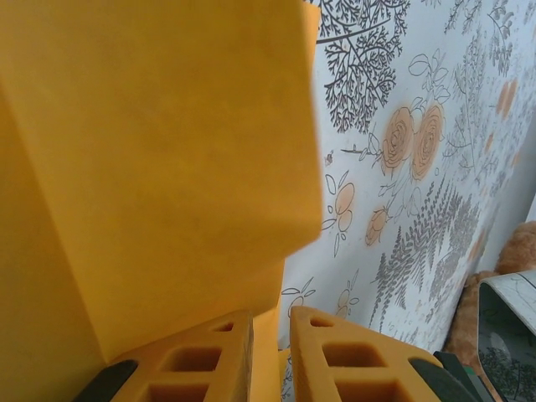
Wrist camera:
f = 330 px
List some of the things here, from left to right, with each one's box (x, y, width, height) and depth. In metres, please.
- orange paper sheet: [0, 0, 321, 402]; 0.061 m
- brown plush toy: [443, 221, 93, 181]; 0.446 m

